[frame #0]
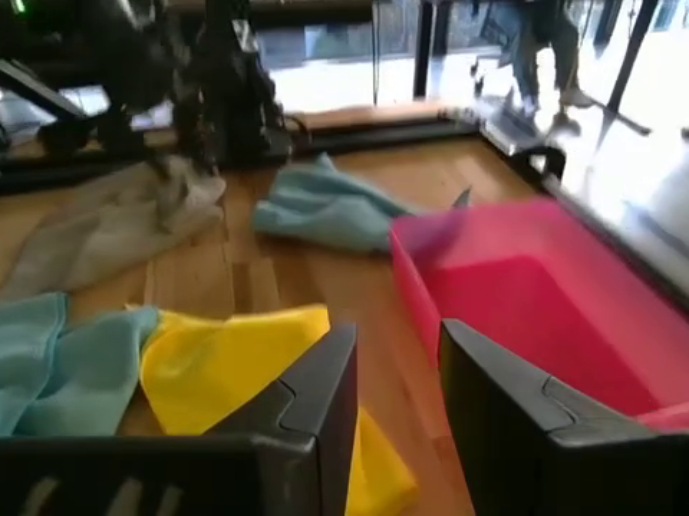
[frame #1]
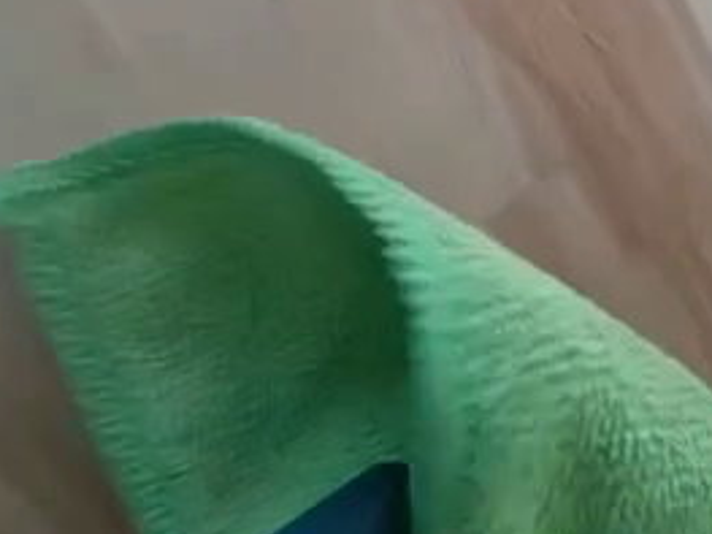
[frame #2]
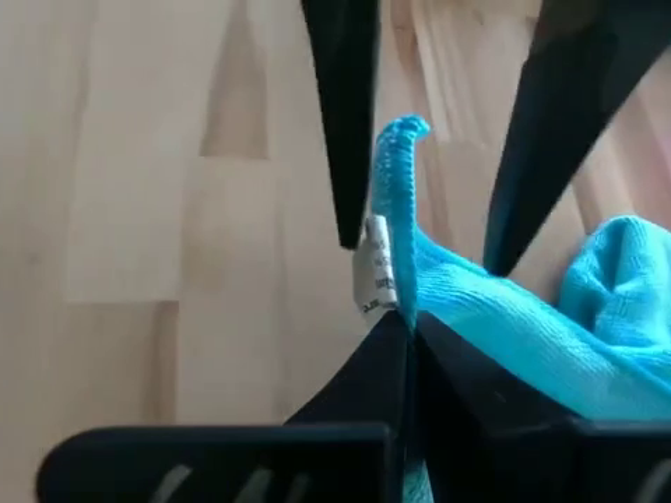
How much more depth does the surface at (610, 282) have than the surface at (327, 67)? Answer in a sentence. The front-to-back separation from the surface at (327, 67) back to the surface at (610, 282) is 12.8 cm.
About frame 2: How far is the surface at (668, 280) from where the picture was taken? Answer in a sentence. The distance from the camera to the surface at (668, 280) is 22.5 cm.
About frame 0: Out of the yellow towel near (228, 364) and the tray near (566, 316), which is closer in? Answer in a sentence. Of the yellow towel near (228, 364) and the tray near (566, 316), the lower depth value goes to the yellow towel.
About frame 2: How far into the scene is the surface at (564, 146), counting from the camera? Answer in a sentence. Measured from the camera, the surface at (564, 146) is 10.2 cm away.
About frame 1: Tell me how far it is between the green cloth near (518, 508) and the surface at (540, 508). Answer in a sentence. The segment joining the green cloth near (518, 508) and the surface at (540, 508) has a length of 0.4 cm.
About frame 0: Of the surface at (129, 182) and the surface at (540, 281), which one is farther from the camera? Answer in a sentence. Of the surface at (540, 281) and the surface at (129, 182), the one sitting further away is the surface at (129, 182).
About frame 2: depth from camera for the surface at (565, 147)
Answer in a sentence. The distance from the camera to the surface at (565, 147) comes out to 10.2 cm.
